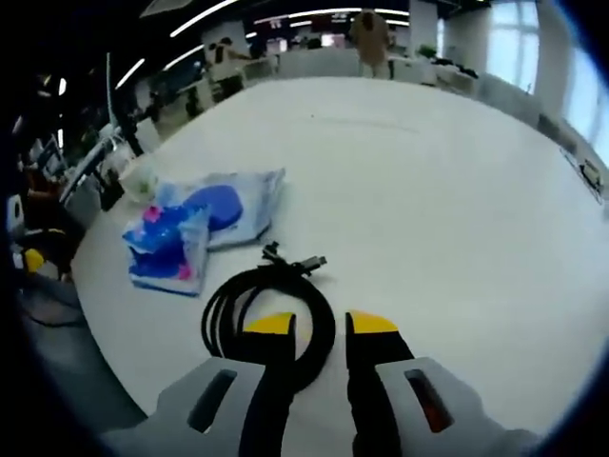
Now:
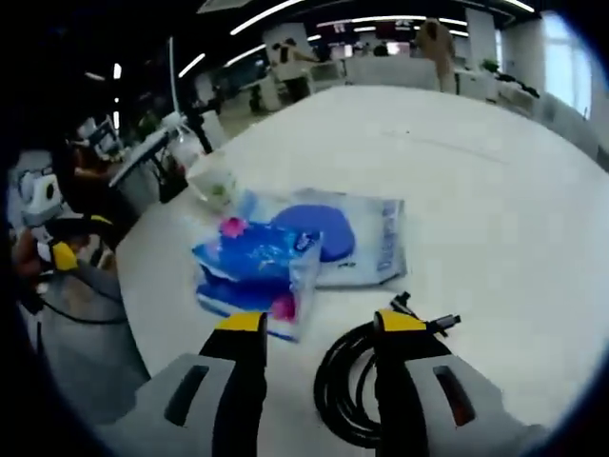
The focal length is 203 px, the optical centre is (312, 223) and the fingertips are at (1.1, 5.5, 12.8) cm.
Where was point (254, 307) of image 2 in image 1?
[167, 274]
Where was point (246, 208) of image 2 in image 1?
[164, 197]
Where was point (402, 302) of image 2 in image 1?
[272, 250]
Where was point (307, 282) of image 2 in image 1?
[199, 246]
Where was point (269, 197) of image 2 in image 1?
[183, 186]
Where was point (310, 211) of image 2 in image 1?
[211, 192]
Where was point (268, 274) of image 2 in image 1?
[171, 241]
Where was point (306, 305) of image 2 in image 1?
[200, 264]
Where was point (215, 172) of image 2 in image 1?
[139, 172]
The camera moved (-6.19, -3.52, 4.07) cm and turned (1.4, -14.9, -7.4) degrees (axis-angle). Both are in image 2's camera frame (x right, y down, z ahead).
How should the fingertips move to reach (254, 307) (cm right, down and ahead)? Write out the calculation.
Same point in image 1: (167, 274)
Lens distortion: noticeable, but triangulation still works here
Without the rotation = (167, 274) rotated by (-1.4, 14.9, 7.4) degrees = (230, 259)
Disparity in y = 259 - 307 = -48 px
Pixels from centre = 259 - 223 = 36 px
Depth = (focal length · move down - pixels from centre · move ahead) / disparity = (203 · (-3.52) - 36 · 4.07) / (-48) = (-714.56 - 146.52) / (-48) = -861.08 / (-48) = 17.9 cm
Right of the camera ≈ -5.7 cm
Down from the camera ≈ 8.2 cm
From the fingertips = (right, down, depth) - fingertips = (-5.7, 8.2, 17.9) - (1.1, 5.5, 12.8) = (-6.8, 2.7, 5.1) cm
Between the fingers? no
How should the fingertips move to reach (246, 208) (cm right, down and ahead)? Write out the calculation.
Same point in image 1: (164, 197)
Lens distortion: too large to triangulate
Depth ≈ 26.2 cm
Right of the camera ≈ -8.8 cm
Down from the camera ≈ -2.1 cm
From the fingertips = (right, down, depth) - fingertips = (-8.8, -2.1, 26.2) - (1.1, 5.5, 12.8) = (-9.9, -7.6, 13.4) cm
Between the fingers? no
